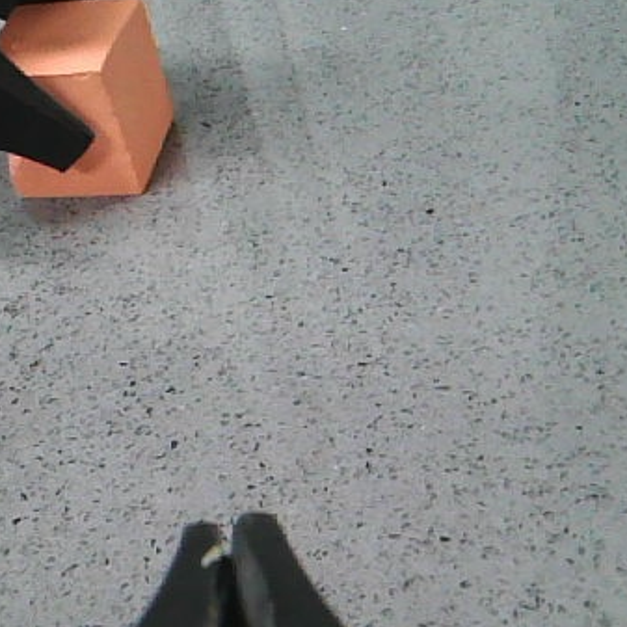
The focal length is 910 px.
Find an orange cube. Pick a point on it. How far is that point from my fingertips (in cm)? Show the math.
Where the fingertips would meet: pixel (250, 590), depth ≈ 11.7 cm
Orange cube: pixel (90, 53), depth ≈ 36.5 cm
Ahead = object depth - fingertip depth = 36.5 - 11.7 = 24.8 cm
Right of the fingertips ≈ -5.7 cm
Down from the fingertips ≈ -14.6 cm
Distance = √(ahead² + right² + down²) = √(24.8² + (-5.7)² + (-14.6)²) = 29.3 cm
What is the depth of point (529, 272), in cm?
32.1
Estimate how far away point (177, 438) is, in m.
0.300
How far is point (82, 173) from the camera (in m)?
0.398
